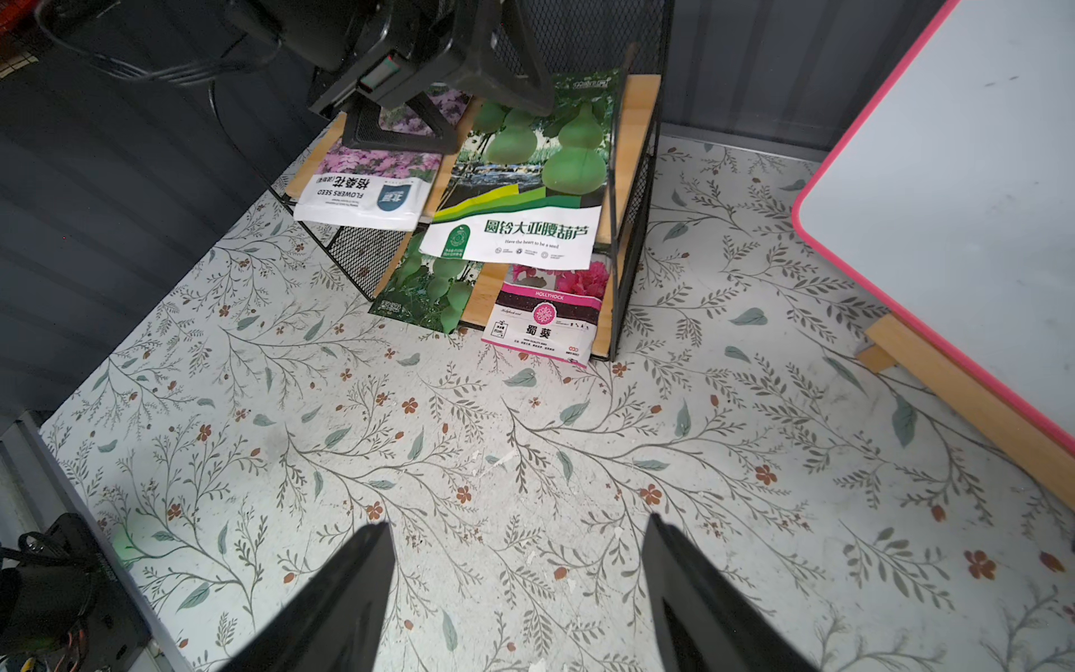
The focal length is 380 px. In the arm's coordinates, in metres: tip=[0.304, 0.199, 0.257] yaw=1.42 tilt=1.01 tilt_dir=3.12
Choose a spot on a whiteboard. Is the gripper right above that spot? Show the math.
Whiteboard: pixel (935, 204)
Going straight down, the gripper lands at: (584, 561)
Error right in the picture ≈ 0.262 m
Error up in the picture ≈ 0.199 m
Picture right, in the arm's axes = (cos(yaw), sin(yaw)) = (cos(1.42), sin(1.42)) = (0.150, 0.989)
Picture up, in the arm's axes = (-sin(yaw), cos(yaw)) = (-0.989, 0.150)
Move = error right × picture right + error up × picture up = 0.262 × (0.150, 0.989) + 0.199 × (-0.989, 0.150) = (-0.158, 0.289) m
Target = tip + move = (0.304, 0.199) + (-0.158, 0.289) = (0.146, 0.488) m
Distance to move = √((-0.158)² + 0.289²) = 0.329 m
Lined up (within 0.02 m)? 0.329 ≥ 0.02, so no
